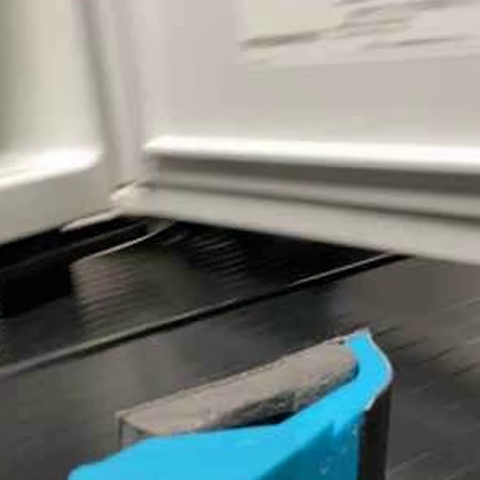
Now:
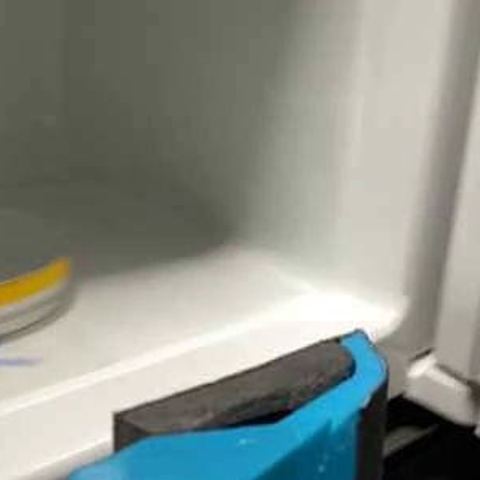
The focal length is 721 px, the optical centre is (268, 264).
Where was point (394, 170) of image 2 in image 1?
[67, 75]
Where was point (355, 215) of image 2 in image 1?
[57, 110]
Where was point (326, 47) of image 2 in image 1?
[15, 15]
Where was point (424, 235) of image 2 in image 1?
[92, 106]
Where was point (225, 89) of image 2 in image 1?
out of view
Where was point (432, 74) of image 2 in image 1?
[68, 13]
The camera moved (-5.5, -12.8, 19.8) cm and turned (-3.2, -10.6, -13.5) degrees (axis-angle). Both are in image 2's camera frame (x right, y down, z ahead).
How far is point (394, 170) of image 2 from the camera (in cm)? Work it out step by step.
In image 1: (67, 75)
Lens distortion: small
With the camera's turn undone = (67, 75) rotated by (3.2, 10.6, 13.5) degrees = (255, 11)
Parallax in y = 11 - 170 = -159 px
Pixels from centre = 11 - 264 = -253 px
Depth = (focal length × move down - pixels from centre × move ahead) / parallax = (721 × (-12.8) - (-253) × 19.8) / (-159) = (-9228.8 - (-5009.4)) / (-159) = -4219.4 / (-159) = 26.5 cm
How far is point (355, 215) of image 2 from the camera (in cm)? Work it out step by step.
In image 1: (57, 110)
Lens distortion: small
With the camera's turn undone = (57, 110) rotated by (3.2, 10.6, 13.5) degrees = (238, 44)
Parallax in y = 44 - 215 = -171 px
Pixels from centre = 44 - 264 = -220 px
Depth = (focal length × move down - pixels from centre × move ahead) / parallax = (721 × (-12.8) - (-220) × 19.8) / (-171) = (-9228.8 - (-4356)) / (-171) = -4872.8 / (-171) = 28.5 cm
